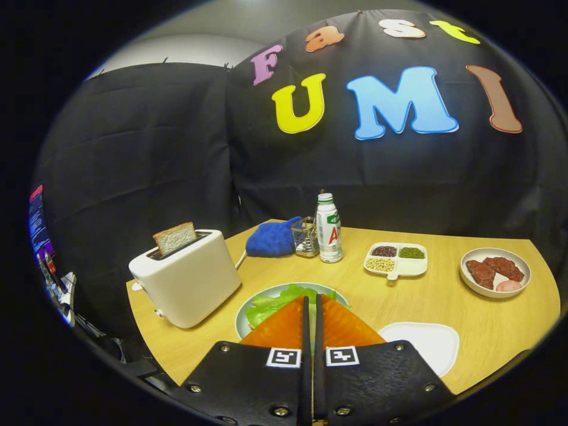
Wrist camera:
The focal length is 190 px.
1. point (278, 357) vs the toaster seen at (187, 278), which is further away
the toaster seen at (187, 278)
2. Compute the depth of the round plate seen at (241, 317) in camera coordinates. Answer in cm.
28.9 centimeters
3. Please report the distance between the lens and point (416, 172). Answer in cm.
49.3 centimeters
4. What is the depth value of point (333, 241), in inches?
18.7 inches
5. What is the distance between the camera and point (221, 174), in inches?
46.3 inches
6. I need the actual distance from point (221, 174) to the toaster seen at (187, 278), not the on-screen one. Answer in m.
0.990 meters
